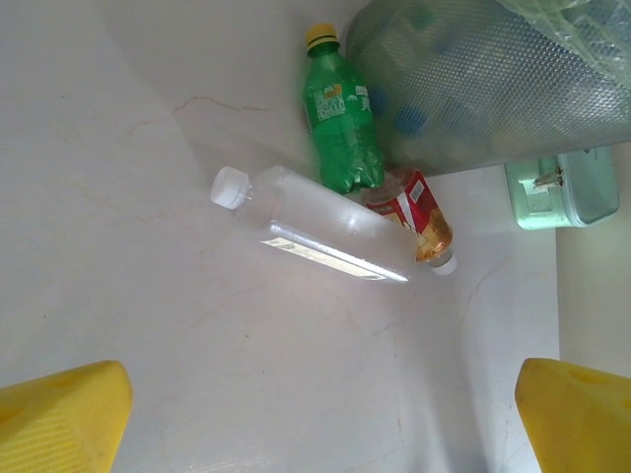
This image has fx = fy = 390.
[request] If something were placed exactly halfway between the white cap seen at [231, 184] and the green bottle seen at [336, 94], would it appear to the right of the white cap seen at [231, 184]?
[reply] Yes.
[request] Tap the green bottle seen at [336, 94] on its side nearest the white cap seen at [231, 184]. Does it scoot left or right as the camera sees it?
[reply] Right.
